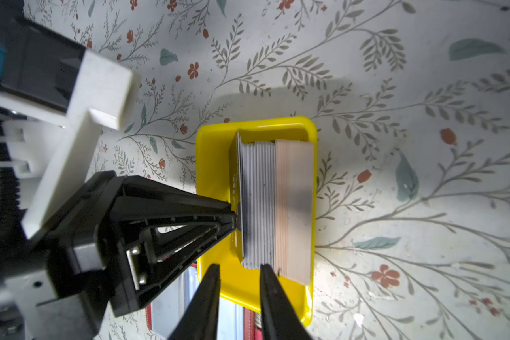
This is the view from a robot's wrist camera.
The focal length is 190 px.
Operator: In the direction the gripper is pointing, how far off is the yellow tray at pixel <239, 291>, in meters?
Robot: Roughly 0.035 m ahead of the tips.
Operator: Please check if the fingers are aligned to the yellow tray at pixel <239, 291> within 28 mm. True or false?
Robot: false
